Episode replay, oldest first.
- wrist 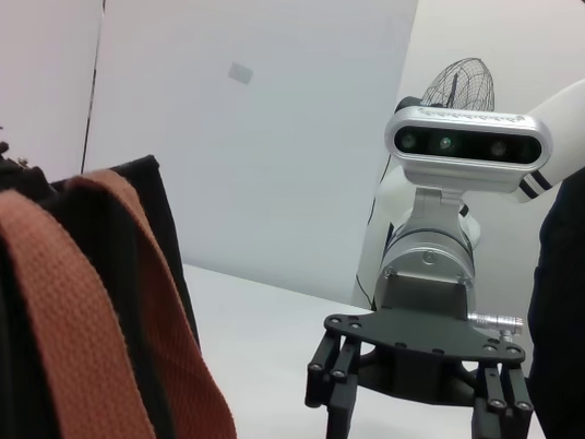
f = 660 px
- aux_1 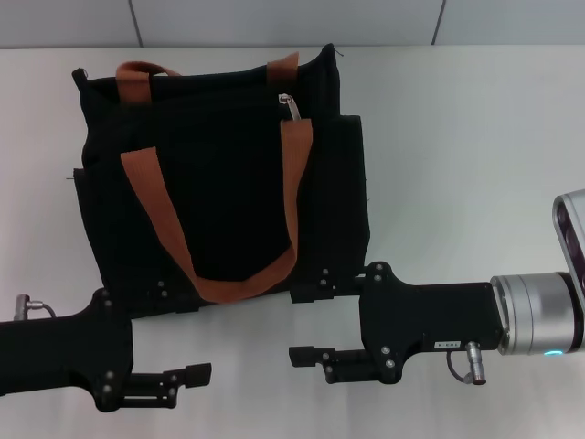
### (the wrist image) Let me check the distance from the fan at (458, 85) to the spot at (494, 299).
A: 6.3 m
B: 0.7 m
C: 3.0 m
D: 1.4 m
B

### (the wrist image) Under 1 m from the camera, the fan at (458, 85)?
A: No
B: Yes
A

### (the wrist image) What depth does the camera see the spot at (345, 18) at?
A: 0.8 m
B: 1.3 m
A

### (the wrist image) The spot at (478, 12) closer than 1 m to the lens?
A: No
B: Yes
A

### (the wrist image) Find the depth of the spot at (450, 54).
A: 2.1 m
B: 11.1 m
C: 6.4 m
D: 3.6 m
A

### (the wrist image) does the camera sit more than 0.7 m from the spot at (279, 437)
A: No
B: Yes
A

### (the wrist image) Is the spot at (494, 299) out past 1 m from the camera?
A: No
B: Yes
B

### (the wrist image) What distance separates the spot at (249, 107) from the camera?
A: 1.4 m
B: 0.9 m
B

